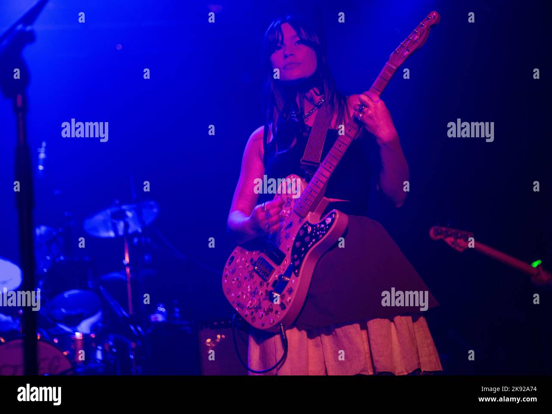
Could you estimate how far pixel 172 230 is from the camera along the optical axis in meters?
3.04

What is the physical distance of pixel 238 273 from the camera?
285 centimetres

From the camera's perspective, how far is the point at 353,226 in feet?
8.93

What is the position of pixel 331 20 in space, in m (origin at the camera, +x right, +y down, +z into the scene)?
(0.32, -1.06, 3.01)

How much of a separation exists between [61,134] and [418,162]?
6.70ft

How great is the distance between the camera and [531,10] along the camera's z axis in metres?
2.95

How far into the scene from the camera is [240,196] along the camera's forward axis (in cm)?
298

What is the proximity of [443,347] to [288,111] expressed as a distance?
1.54 meters

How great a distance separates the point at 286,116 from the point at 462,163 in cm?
100

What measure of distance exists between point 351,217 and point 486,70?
1139 millimetres

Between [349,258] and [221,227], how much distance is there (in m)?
0.78

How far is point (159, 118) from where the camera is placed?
3081 mm

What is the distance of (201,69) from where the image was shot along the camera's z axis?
308cm

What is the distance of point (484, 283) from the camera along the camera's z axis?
2867 millimetres

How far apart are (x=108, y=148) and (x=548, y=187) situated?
8.10ft

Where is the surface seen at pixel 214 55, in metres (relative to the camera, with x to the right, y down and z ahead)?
(-0.36, -0.88, 3.07)

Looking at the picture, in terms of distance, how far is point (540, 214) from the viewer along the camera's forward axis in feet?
9.43

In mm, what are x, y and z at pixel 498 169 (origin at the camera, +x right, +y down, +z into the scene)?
(1222, -208, 2906)
